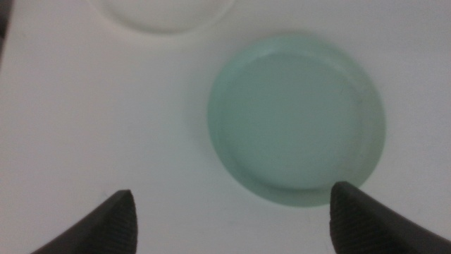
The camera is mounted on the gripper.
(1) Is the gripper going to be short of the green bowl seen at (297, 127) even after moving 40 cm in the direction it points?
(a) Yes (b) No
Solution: b
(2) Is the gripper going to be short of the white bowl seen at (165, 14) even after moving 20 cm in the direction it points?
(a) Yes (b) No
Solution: a
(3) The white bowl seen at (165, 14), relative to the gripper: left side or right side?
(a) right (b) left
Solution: b
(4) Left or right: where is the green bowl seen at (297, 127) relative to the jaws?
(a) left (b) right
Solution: b
